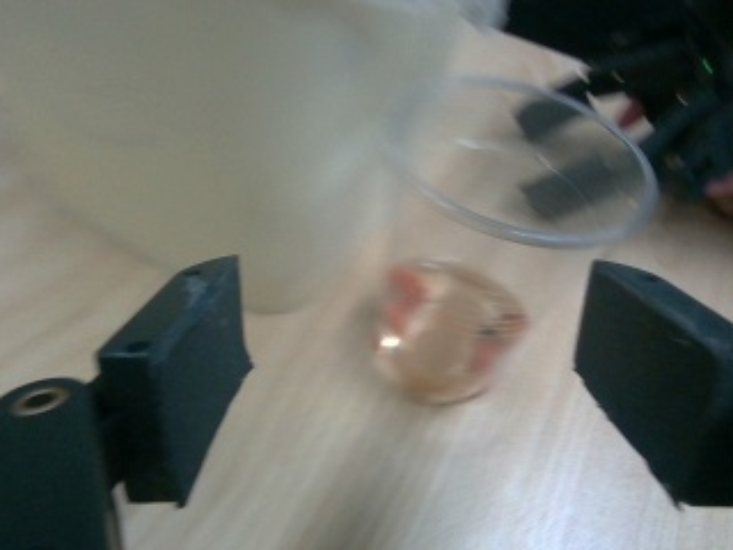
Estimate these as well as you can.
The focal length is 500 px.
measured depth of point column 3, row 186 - 0.227 m
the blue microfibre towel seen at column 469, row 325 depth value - blue microfibre towel not found
